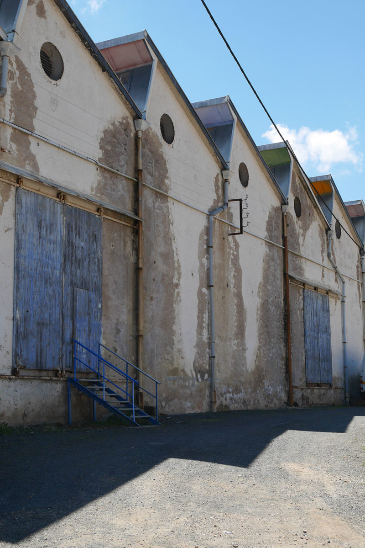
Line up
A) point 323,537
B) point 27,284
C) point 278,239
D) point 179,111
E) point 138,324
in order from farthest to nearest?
point 278,239 > point 179,111 > point 138,324 > point 27,284 > point 323,537

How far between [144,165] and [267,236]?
7.04m

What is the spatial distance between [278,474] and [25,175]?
7.35 meters

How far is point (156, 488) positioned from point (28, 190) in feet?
23.3

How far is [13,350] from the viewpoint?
1135cm

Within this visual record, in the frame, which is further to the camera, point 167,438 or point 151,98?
point 151,98

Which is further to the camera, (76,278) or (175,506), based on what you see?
(76,278)

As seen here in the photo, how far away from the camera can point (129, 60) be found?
16.2 metres

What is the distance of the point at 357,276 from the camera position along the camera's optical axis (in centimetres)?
2927

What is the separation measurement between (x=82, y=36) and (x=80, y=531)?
11.3 metres

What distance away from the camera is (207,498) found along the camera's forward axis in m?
6.62

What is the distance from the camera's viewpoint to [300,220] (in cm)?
2392

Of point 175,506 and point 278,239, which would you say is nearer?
point 175,506

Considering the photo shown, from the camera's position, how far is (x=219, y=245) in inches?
715

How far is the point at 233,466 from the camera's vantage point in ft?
27.2

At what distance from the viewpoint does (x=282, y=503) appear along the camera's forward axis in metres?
6.52

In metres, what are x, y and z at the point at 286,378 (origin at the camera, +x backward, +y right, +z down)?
(-21.00, 3.56, 3.57)

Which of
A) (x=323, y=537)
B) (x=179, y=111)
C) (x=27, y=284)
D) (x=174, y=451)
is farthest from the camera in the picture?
(x=179, y=111)

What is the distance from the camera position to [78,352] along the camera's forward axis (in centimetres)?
1283

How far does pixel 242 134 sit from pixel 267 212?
2859 millimetres

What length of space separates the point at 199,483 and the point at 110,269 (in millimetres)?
7484

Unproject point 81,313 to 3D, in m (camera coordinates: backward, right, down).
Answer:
(-13.09, -2.14, 0.84)

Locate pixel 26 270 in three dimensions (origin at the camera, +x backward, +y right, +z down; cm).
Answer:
(-1186, -302, -6)
